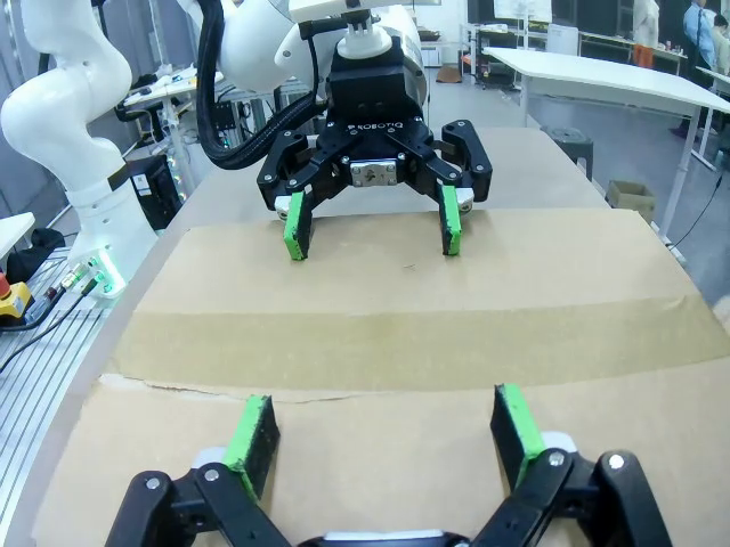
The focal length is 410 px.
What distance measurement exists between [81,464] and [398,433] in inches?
5.70

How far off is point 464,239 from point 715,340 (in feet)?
0.536

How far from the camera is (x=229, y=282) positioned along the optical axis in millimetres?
234

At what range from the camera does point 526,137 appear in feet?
2.183

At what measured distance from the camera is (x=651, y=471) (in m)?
0.122

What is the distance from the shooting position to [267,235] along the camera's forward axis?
27.0cm

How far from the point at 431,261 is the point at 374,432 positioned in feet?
0.368

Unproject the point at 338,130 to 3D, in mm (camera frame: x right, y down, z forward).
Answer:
(-19, -106, 272)

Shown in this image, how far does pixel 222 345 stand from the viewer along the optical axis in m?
0.196

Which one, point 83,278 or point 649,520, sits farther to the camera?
point 83,278

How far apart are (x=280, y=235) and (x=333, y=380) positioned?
126 millimetres

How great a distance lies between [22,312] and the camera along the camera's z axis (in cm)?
57.0

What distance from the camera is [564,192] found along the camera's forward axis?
50.2cm

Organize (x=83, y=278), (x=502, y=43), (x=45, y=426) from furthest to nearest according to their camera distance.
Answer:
(x=502, y=43) → (x=83, y=278) → (x=45, y=426)

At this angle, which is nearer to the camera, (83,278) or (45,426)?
(45,426)

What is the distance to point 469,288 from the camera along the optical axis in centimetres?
21.5

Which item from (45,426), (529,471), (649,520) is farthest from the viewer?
(45,426)

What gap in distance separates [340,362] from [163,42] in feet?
17.643

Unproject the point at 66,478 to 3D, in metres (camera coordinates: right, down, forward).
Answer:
(-0.136, 0.089, 0.138)

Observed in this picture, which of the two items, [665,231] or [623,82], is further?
[665,231]

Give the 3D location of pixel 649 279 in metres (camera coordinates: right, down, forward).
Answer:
(0.168, -0.002, 0.205)

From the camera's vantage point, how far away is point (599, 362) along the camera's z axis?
0.167 meters

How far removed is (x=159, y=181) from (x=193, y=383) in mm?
1908
